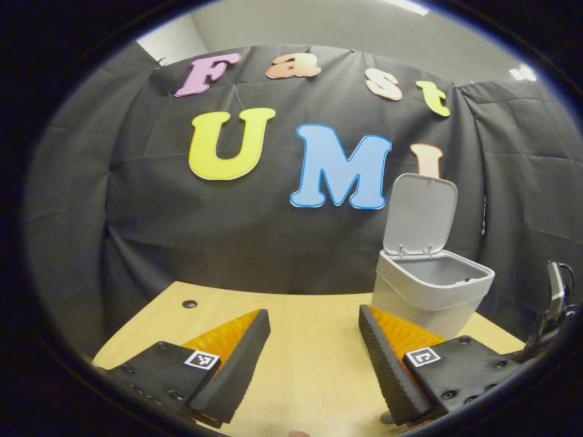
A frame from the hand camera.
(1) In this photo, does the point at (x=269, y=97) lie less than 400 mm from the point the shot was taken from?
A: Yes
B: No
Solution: B
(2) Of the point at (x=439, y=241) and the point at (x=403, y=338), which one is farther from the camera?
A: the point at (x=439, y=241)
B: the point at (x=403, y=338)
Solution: A
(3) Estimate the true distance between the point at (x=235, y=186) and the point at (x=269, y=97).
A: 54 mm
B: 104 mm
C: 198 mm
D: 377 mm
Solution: D
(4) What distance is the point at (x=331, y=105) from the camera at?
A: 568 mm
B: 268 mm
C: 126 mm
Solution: A
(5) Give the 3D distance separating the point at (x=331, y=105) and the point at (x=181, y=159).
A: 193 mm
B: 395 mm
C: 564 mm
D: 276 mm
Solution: C
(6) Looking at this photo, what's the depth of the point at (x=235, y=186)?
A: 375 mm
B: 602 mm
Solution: B
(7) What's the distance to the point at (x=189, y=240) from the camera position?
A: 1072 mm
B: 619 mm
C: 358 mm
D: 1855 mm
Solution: B
